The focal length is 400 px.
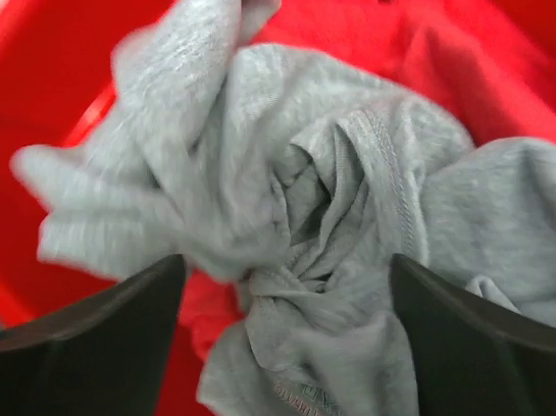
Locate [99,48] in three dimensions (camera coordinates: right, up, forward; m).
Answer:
(-0.097, 0.086, 0.219)

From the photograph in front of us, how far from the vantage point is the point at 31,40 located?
0.609 ft

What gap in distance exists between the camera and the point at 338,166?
0.139 metres

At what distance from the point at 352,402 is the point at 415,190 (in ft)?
0.218

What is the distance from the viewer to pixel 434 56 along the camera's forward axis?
16.9 cm

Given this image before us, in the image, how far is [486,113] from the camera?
14.2 centimetres

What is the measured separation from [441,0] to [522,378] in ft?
0.699

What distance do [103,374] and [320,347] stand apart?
0.195 feet

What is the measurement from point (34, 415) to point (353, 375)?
0.260 ft

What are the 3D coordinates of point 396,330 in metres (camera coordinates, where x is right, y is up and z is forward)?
(0.034, -0.036, 0.114)

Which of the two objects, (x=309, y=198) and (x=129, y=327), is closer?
(x=129, y=327)

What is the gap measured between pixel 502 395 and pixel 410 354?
0.164 ft

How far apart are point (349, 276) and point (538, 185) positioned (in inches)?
2.49

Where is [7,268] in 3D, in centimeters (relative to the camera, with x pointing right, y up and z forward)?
(-12.9, -2.9, 19.3)

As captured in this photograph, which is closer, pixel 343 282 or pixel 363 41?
pixel 343 282

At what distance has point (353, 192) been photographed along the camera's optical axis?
143 millimetres

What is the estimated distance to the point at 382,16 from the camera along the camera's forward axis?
0.208 m

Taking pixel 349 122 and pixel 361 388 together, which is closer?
pixel 361 388

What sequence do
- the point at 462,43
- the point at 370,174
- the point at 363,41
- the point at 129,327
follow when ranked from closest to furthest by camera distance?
the point at 129,327, the point at 370,174, the point at 462,43, the point at 363,41

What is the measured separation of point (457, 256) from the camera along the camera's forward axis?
12.1 cm

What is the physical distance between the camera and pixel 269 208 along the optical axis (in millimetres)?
145

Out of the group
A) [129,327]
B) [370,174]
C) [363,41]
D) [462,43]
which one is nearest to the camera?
[129,327]

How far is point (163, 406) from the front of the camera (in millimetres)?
191
